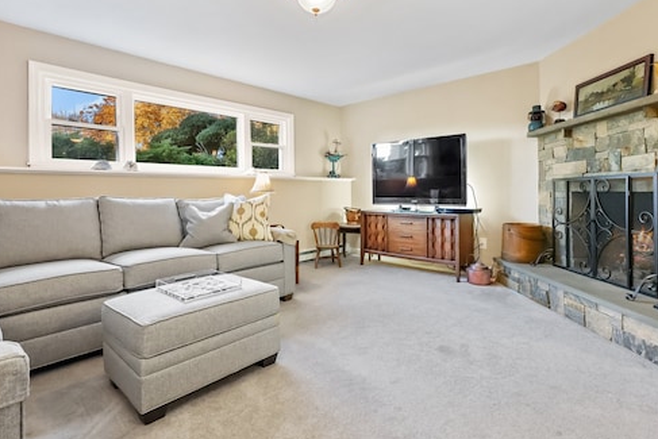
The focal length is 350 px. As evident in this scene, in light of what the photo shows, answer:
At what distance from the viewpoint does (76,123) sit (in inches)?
123

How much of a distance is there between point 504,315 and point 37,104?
417cm

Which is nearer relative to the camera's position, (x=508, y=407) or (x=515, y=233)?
(x=508, y=407)

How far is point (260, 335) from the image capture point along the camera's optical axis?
6.44ft

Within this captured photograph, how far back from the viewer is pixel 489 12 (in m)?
2.50

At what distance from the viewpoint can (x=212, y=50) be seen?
324cm

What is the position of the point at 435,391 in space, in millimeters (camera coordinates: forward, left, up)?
(1761, -532, -839)

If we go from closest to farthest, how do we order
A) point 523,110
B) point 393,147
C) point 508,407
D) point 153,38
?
point 508,407 → point 153,38 → point 523,110 → point 393,147

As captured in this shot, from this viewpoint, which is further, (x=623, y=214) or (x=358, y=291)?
(x=358, y=291)

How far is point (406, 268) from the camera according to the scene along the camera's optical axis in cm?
443

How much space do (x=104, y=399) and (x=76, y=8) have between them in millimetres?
2628

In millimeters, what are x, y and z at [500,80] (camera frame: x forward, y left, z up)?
(3785, -1974, 1604)

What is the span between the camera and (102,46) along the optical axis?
125 inches

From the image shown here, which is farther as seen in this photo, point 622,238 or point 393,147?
point 393,147

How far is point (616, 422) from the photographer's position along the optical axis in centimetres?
150

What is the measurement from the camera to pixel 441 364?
202cm

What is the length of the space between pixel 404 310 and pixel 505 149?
2.27 metres

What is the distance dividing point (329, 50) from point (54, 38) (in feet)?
7.78

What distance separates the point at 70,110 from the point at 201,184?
1330 mm

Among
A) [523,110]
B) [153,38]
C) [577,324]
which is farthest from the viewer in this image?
[523,110]

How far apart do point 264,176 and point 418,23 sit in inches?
88.3

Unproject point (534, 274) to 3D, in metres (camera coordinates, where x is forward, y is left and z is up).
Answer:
(3.00, -1.80, -0.47)

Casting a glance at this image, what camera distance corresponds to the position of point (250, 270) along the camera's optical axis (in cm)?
302
